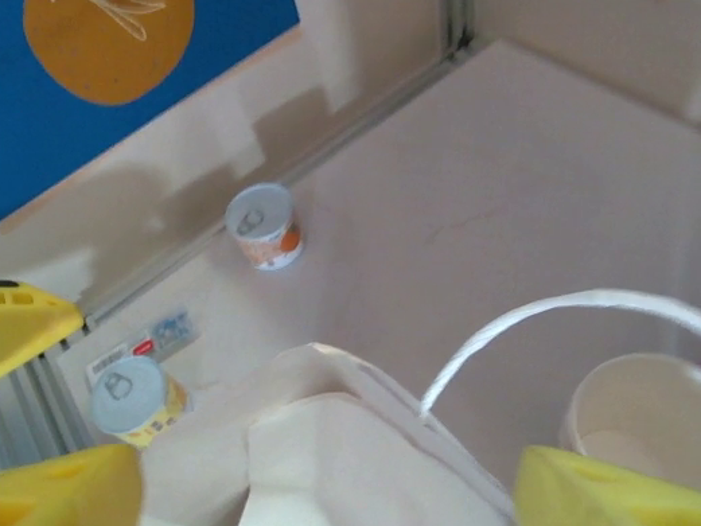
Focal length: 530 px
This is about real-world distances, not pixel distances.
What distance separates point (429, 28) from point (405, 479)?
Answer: About 668 millimeters.
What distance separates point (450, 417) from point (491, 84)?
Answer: About 440 millimeters.
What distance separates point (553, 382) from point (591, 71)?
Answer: About 407 millimeters.
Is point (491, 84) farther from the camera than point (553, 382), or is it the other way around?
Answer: Point (491, 84).
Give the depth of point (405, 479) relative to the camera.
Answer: About 267 millimeters.
